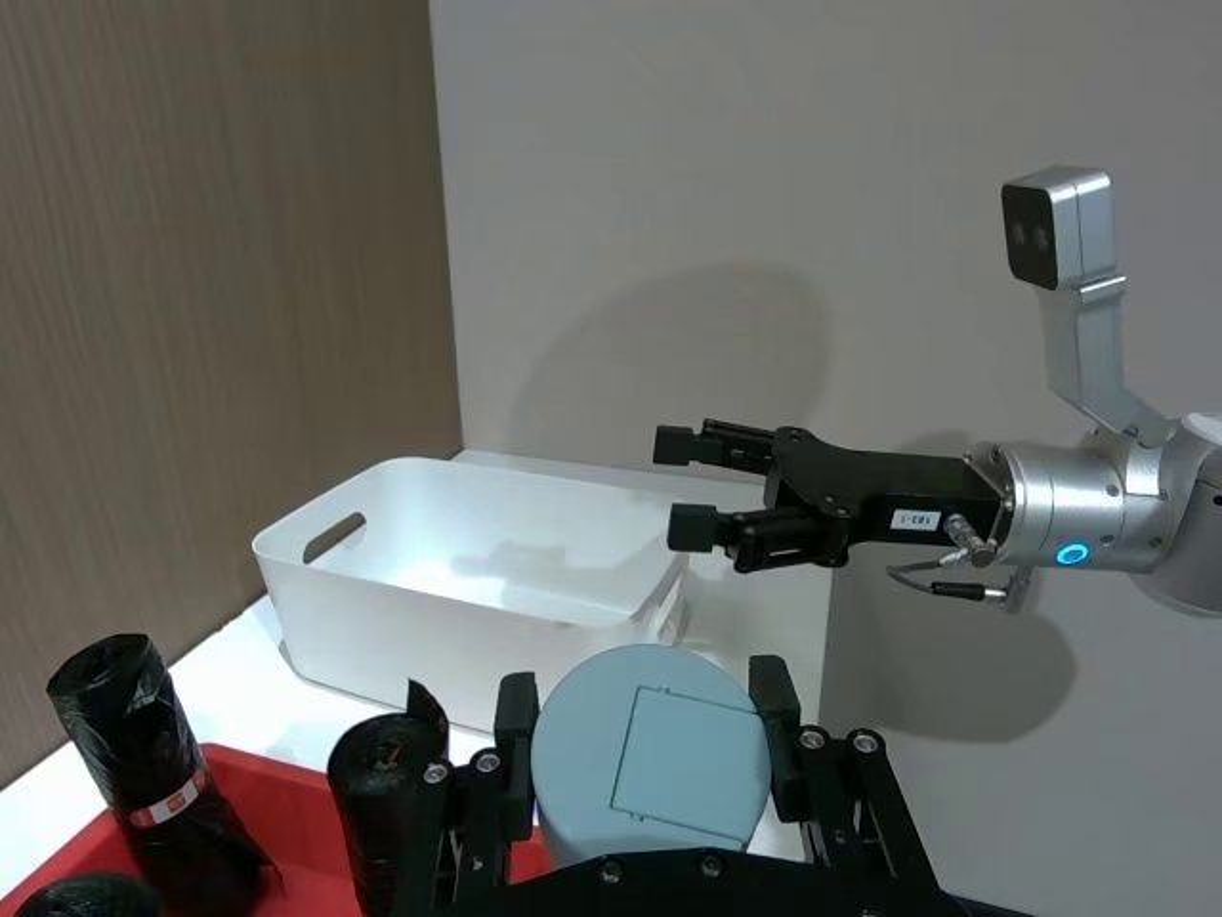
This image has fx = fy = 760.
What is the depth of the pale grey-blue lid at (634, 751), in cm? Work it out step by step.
Actual size ≈ 4.9 cm
Opposite edges: (532, 762), (766, 739)
Size in the image = √((766 − 532)² + (762 − 739)²) = 235 px
Depth = focal length × actual size / size in the image = 760 × 4.9 / 235 = 15.8 cm
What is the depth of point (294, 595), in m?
0.523
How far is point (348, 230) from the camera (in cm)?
74.1
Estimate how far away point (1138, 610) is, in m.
0.848
